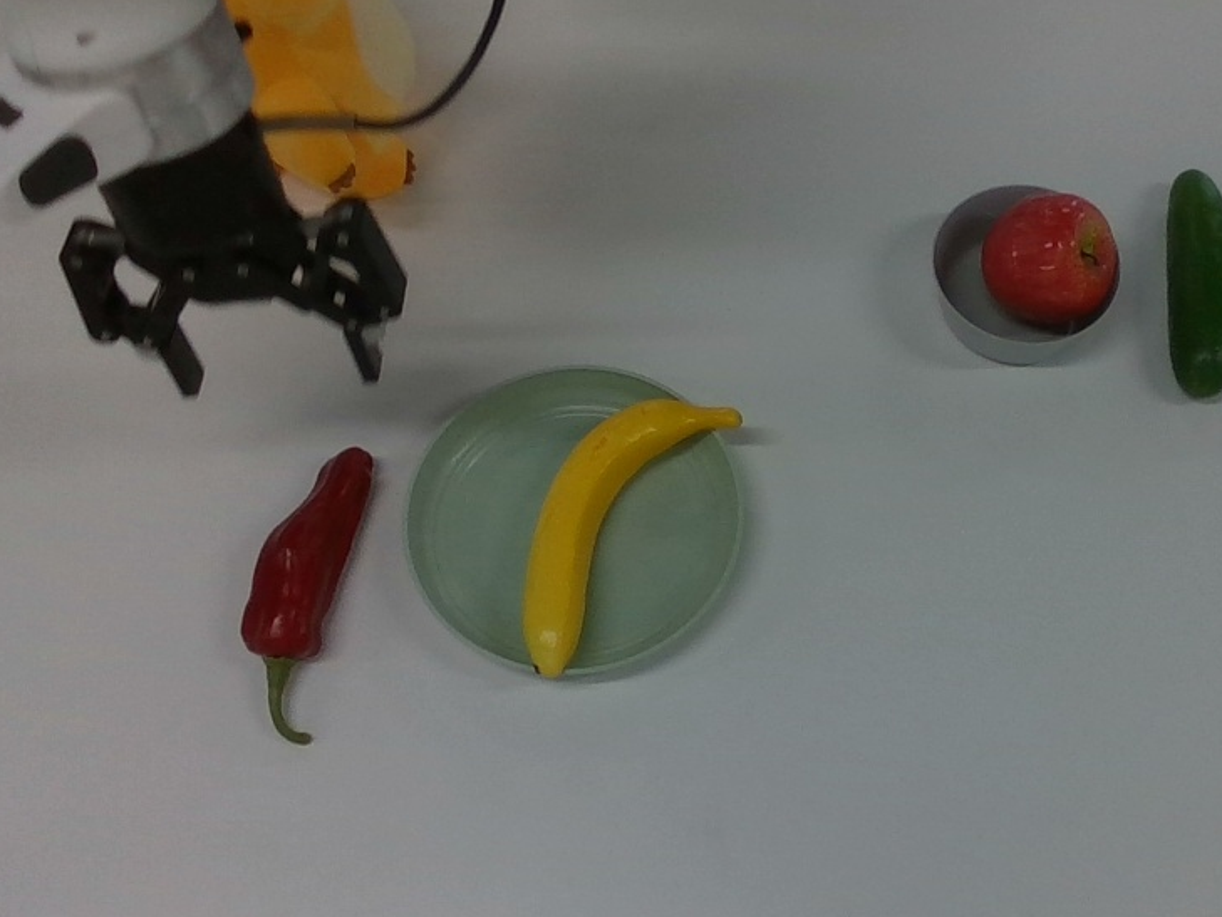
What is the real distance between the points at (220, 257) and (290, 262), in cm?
3.1
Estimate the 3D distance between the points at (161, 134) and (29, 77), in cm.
5.2
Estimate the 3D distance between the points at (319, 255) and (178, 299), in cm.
6.8
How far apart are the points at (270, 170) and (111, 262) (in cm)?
9.9
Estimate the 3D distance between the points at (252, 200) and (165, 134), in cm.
5.7
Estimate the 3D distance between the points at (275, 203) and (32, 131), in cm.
11.5
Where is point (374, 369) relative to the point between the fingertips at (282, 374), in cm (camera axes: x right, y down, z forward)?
5.0, -0.2, -0.9
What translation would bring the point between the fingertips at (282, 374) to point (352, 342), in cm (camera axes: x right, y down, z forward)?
4.5, -1.4, -3.0
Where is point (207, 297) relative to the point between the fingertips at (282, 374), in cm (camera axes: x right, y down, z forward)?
-1.7, -3.3, -5.7
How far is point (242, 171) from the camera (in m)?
0.647
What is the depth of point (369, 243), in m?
0.710
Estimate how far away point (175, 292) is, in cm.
70.2
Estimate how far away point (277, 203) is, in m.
0.676
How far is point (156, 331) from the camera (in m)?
0.728
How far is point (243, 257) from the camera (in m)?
0.690
